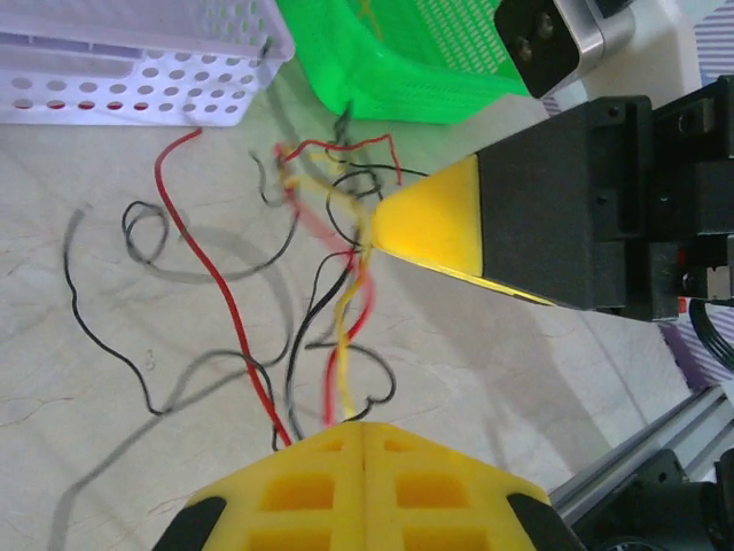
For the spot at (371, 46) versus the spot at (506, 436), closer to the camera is the spot at (371, 46).
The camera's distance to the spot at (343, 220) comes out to 356 mm.
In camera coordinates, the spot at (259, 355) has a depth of 274 mm.
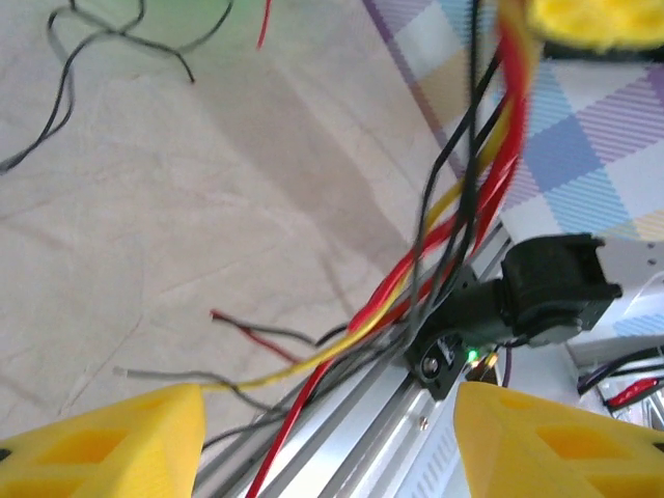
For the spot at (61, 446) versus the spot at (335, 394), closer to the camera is the spot at (61, 446).
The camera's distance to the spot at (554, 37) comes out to 120 mm.
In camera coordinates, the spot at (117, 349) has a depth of 205 mm.
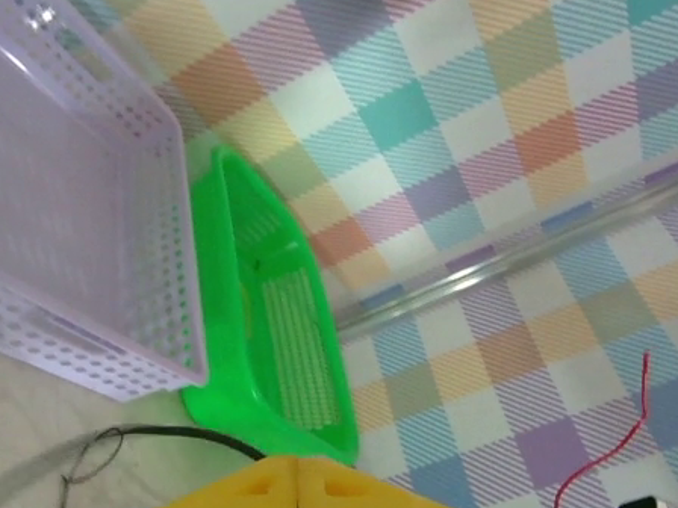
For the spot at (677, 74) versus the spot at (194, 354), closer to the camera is the spot at (194, 354).
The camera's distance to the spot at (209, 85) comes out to 726 mm.
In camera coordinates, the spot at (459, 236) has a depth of 1038 mm.
